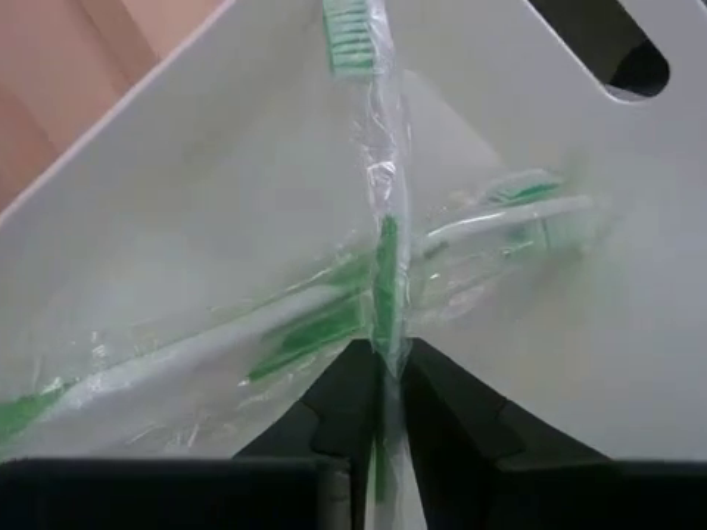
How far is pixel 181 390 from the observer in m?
0.14

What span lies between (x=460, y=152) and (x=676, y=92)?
0.08 m

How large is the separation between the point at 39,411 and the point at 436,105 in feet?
0.53

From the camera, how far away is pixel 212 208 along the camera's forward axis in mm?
155

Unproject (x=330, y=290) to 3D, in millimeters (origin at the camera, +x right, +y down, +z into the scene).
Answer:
(-7, 8, 151)

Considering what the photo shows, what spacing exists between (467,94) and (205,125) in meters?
0.10

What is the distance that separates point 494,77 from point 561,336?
0.10 meters

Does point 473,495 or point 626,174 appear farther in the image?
point 626,174

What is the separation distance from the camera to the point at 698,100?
16.3cm

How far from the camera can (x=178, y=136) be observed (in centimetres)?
14.5

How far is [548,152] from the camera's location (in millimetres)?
182

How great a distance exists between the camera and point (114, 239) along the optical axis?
14.5 cm

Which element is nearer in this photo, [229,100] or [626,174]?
[229,100]

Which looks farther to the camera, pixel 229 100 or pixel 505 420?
pixel 229 100

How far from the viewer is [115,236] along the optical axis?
145mm

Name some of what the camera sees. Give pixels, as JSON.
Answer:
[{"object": "wrapped green brush", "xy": [379, 221]}]

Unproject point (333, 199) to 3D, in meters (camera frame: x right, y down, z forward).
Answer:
(-0.007, -0.022, 0.160)

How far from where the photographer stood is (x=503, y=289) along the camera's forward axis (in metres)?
0.18
